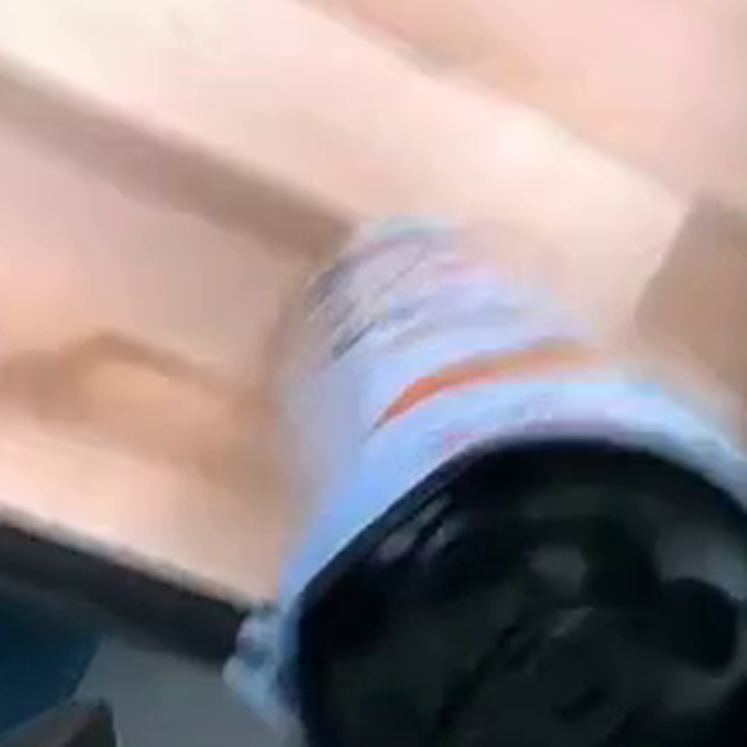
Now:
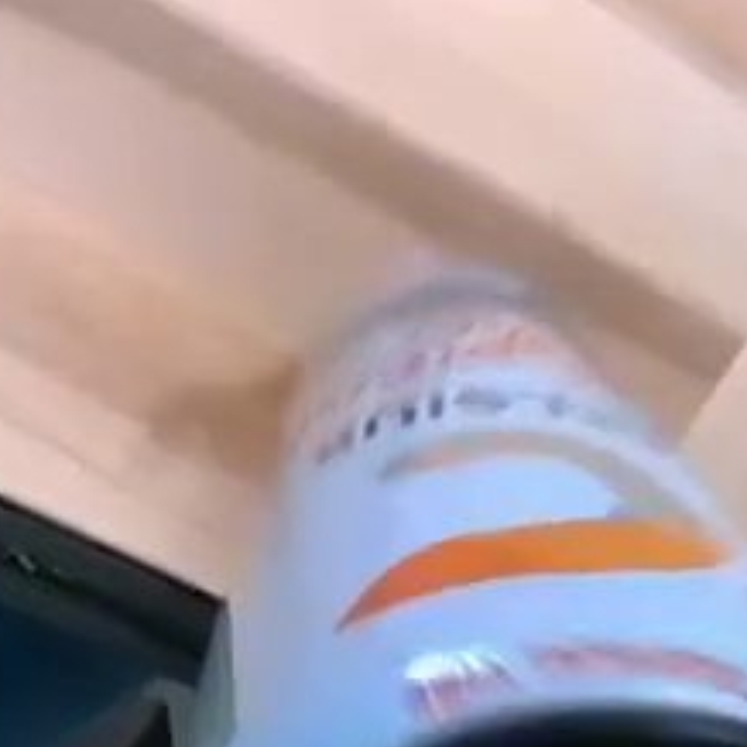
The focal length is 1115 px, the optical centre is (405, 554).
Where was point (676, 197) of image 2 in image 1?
[399, 166]
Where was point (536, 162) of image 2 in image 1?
[279, 147]
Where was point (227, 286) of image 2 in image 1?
[38, 271]
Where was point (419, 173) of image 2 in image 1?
[184, 164]
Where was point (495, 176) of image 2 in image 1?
[247, 161]
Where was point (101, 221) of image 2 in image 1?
out of view
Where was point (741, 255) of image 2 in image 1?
[461, 209]
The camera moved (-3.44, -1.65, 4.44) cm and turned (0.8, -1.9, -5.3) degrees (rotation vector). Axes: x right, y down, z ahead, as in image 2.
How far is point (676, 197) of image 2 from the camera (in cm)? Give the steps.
Same point in image 1: (399, 166)
Lens distortion: small
Without the rotation = (399, 166) rotated by (-0.8, 1.9, 5.3) degrees = (471, 186)
Parallax in x = 471 - 676 = -205 px
Pixels from centre = 471 - 405 = 66 px
Depth = (focal length × move right - pixels from centre × move ahead) / parallax = (1115 × (-3.44) - 66 × 4.44) / (-205) = (-3835.6 - 293.04) / (-205) = -4128.64 / (-205) = 20.1 cm
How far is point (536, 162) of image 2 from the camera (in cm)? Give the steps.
Same point in image 1: (279, 147)
Lens distortion: small
Without the rotation = (279, 147) rotated by (-0.8, 1.9, 5.3) degrees = (354, 157)
Parallax in x = 354 - 536 = -182 px
Pixels from centre = 354 - 405 = -51 px
Depth = (focal length × move right - pixels from centre × move ahead) / parallax = (1115 × (-3.44) - (-51) × 4.44) / (-182) = (-3835.6 - (-226.44)) / (-182) = -3609.16 / (-182) = 19.8 cm
